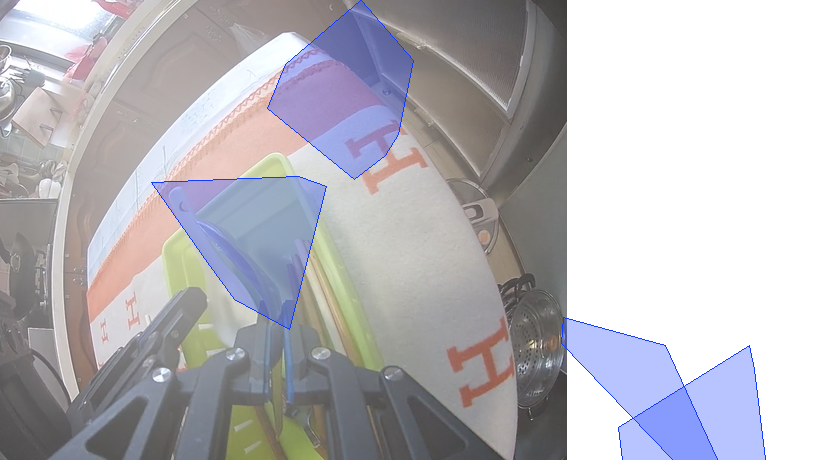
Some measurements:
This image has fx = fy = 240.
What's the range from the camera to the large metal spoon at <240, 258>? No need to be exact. 124 millimeters
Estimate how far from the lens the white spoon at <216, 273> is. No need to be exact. 145 millimeters
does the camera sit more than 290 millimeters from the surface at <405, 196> no
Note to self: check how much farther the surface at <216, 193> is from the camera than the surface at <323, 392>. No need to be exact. 151 millimeters
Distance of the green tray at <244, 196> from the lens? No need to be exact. 147 millimeters
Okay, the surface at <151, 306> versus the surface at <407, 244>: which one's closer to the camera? the surface at <407, 244>
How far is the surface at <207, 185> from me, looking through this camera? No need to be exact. 222 millimeters
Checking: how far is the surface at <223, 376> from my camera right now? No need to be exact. 64 millimeters
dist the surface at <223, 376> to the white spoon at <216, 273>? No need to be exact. 87 millimeters
